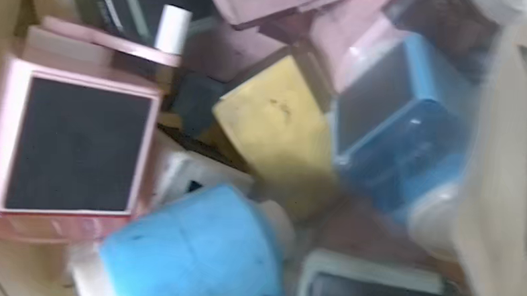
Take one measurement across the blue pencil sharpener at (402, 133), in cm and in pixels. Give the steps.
True span ≈ 6.7 cm
Edges: (349, 187), (461, 75)
Span in pixels = √((461 - 349)² + (187 - 75)²) = 158 px
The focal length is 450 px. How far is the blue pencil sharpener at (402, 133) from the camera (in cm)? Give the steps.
Depth = focal length × true span / span in pixels = 450 × 6.7 / 158 = 19.1 cm
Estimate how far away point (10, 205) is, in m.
0.158
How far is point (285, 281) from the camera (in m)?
0.179
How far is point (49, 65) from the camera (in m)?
0.163
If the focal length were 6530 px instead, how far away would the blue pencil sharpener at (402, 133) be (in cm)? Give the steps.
Depth = focal length × true span / span in pixels = 6530 × 6.7 / 158 = 276.9 cm
